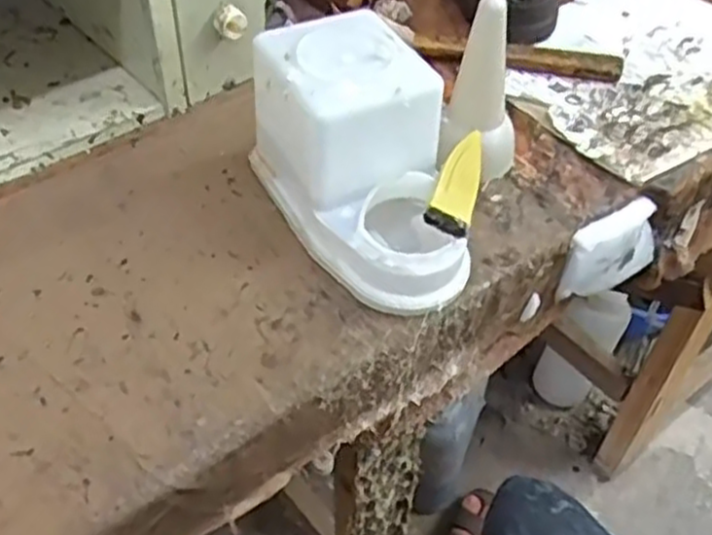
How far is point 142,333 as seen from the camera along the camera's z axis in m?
0.51

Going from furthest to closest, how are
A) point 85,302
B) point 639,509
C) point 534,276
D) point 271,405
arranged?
1. point 639,509
2. point 534,276
3. point 85,302
4. point 271,405

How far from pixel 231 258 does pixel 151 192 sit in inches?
3.82

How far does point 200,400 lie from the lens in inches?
18.76

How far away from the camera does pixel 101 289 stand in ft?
1.76

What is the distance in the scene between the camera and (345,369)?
49.9cm

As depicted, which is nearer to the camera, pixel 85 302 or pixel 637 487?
pixel 85 302

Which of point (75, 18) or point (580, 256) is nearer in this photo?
point (580, 256)

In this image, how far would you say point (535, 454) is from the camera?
47.51 inches

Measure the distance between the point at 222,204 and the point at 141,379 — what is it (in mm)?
164

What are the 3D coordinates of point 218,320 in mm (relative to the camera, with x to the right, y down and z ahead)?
(-92, 35, 522)

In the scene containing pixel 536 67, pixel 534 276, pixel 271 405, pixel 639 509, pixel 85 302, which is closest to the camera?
pixel 271 405

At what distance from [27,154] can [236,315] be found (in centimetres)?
23.7

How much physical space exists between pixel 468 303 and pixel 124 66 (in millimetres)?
380

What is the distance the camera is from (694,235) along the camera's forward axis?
69.7 cm

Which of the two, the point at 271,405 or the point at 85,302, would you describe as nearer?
the point at 271,405

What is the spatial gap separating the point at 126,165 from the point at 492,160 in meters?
0.29

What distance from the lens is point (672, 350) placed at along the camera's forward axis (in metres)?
0.97

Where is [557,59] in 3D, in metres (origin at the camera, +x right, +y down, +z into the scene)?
(0.181, -0.186, 0.703)

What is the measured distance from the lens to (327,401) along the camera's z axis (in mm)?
497

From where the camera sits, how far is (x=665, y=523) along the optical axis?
44.97 inches

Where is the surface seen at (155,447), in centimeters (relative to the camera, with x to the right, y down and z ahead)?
(-11.7, 10.5, 45.5)

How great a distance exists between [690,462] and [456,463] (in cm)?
41.1
